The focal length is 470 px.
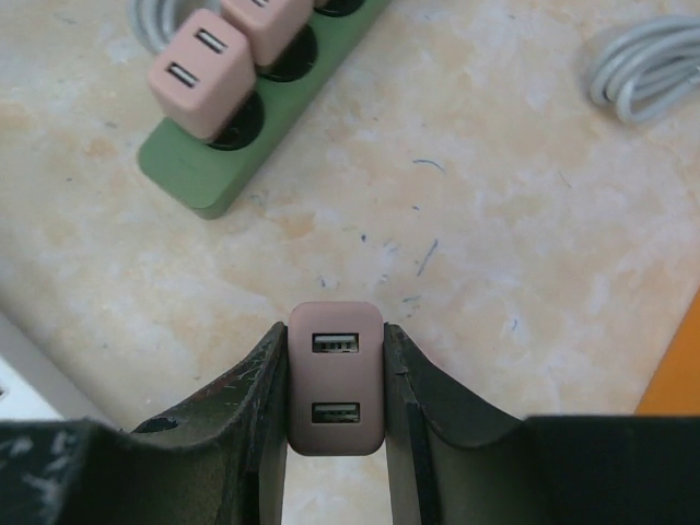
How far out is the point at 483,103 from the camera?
0.932 feet

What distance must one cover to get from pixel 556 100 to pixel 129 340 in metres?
0.286

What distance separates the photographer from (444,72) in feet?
0.924

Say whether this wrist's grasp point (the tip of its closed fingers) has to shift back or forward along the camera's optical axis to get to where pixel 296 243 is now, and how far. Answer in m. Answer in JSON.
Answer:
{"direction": "forward", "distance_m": 0.116}

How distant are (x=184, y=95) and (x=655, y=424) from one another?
0.191 m

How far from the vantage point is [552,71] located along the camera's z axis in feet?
0.956

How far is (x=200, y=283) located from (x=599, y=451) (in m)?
0.246

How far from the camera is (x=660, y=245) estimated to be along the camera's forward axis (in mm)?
296

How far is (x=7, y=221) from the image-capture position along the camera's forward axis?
0.807ft

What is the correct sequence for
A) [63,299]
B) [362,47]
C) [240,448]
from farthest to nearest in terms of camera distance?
[362,47] → [63,299] → [240,448]

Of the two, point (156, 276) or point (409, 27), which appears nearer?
point (156, 276)

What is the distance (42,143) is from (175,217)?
3.10 inches

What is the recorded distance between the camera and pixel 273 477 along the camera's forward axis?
9.1cm

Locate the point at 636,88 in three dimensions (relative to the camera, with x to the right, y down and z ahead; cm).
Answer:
(16.6, -10.1, 27.0)

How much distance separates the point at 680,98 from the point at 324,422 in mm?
322

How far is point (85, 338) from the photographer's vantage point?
0.814 ft

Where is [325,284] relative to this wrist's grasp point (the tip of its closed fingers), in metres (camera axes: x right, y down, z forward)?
(-0.011, -0.009, 0.117)

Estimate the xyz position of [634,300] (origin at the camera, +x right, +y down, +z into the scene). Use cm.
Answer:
(17.8, 2.4, 29.1)

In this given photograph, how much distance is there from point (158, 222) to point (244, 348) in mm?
83

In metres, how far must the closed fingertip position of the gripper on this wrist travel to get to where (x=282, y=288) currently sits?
0.120

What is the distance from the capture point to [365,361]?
122mm

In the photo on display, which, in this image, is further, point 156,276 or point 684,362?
point 684,362

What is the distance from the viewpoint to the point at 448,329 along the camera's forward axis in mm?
274

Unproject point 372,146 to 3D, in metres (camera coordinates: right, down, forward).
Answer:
(0.013, -0.067, 0.274)

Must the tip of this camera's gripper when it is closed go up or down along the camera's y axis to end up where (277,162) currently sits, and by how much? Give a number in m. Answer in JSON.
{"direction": "up", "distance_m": 0.077}

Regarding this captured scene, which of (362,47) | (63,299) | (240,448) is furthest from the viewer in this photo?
(362,47)
